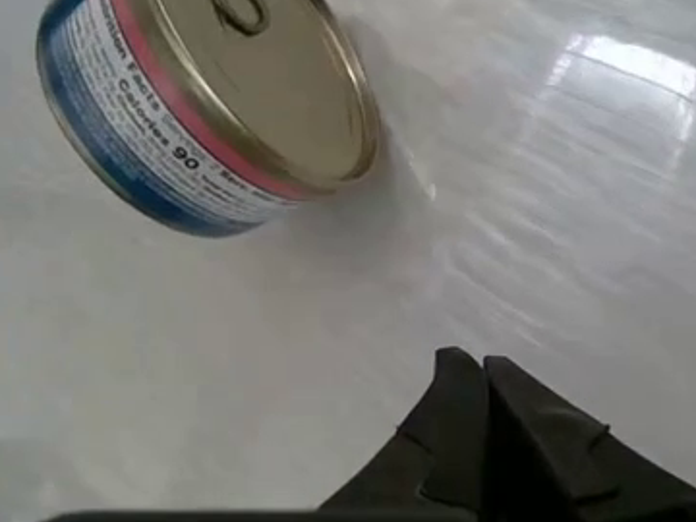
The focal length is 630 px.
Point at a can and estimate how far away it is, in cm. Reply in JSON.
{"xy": [209, 95], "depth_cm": 13.9}
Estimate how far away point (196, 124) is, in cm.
14.2
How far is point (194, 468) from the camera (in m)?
0.228
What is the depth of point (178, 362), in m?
0.232
